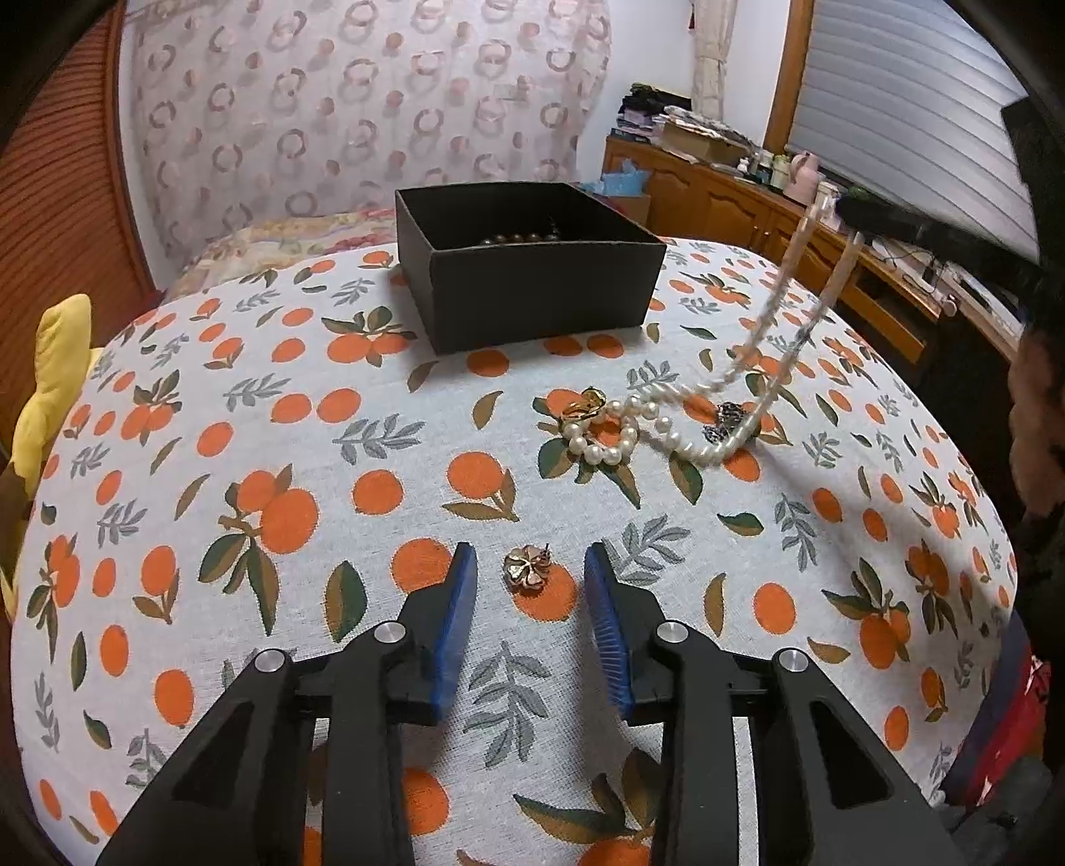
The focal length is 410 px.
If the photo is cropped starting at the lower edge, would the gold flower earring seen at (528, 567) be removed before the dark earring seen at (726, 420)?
yes
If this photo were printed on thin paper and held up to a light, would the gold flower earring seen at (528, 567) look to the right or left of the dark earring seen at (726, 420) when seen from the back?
right
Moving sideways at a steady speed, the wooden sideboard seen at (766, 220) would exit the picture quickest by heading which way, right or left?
right
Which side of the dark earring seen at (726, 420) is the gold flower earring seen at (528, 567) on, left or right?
left
